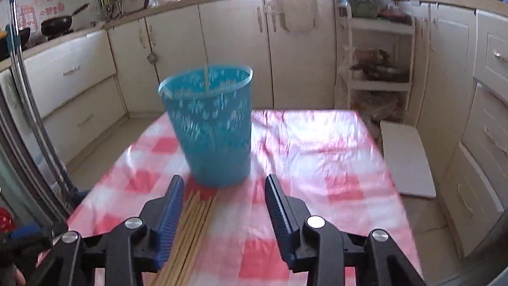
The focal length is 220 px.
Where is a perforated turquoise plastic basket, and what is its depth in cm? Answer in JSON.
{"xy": [207, 104], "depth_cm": 25.1}
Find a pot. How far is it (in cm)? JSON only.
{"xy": [54, 26], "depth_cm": 108.5}
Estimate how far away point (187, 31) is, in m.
1.202
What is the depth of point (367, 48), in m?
0.930
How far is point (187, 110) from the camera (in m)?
0.257
